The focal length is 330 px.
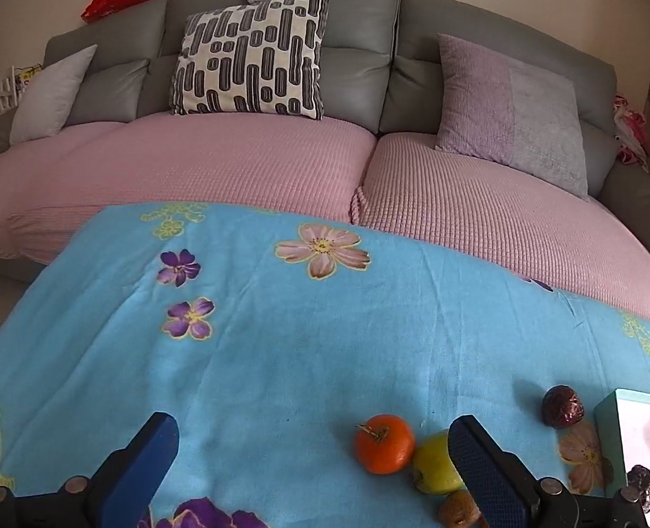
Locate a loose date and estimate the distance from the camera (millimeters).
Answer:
(563, 406), 177 millimeters

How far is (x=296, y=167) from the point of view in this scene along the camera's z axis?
0.490 metres

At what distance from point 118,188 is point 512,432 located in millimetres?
591

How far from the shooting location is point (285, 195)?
1.421 feet

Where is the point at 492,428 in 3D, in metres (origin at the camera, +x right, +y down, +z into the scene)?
(0.121, 0.110, 0.187)

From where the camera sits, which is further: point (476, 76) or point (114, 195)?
point (476, 76)

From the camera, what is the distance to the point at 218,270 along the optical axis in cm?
27.6

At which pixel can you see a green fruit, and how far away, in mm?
[435, 465], 144 mm

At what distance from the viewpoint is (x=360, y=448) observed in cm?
16.1

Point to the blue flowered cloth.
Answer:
(284,349)

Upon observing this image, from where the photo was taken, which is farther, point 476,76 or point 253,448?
point 476,76

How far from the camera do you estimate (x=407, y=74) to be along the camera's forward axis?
77.3 cm

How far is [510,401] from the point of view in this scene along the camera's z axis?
0.204m

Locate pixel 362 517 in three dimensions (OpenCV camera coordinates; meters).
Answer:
(0.023, 0.137, 0.138)

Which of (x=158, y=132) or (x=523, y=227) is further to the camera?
(x=158, y=132)

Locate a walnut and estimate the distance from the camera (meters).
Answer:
[458,510], 0.129 meters

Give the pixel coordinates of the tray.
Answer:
(609, 424)

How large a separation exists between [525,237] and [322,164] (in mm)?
329

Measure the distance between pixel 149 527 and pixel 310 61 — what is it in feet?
2.814

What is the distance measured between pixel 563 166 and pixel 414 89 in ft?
1.390

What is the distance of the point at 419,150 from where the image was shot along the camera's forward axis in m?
0.640

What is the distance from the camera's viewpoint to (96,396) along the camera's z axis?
16.7cm
